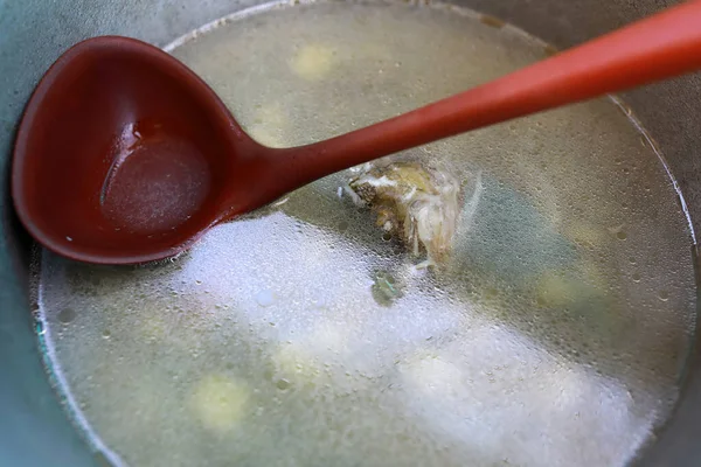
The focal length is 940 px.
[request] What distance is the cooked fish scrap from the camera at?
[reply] approx. 362 millimeters
